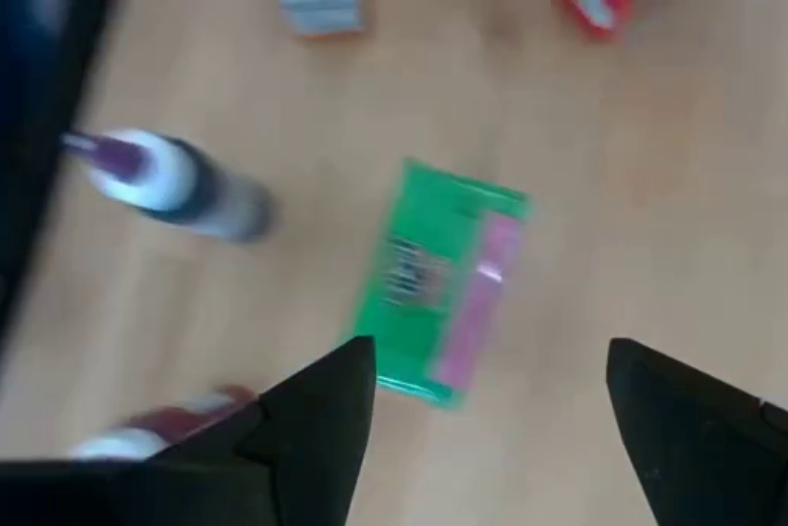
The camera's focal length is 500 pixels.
Q: Find: distance between gripper tips and the box located at <444, 286>. Answer in meters. Roughly is fine.
A: 0.04 m.
